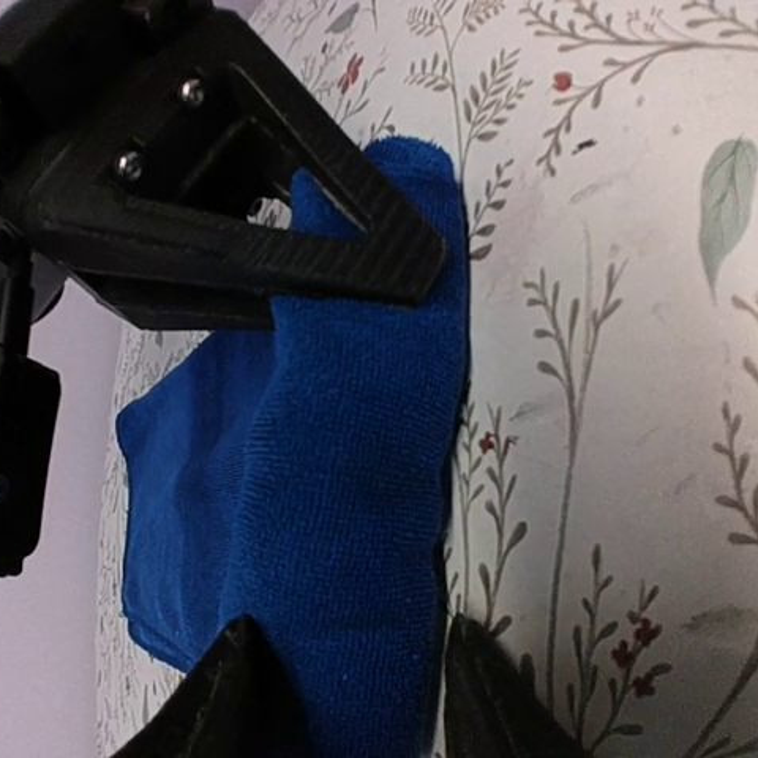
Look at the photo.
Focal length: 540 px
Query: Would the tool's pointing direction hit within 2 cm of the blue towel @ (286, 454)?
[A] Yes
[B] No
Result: B
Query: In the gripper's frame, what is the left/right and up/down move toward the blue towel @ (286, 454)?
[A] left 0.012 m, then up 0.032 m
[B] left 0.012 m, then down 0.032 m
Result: A
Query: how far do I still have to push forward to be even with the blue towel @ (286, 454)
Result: 0.018 m
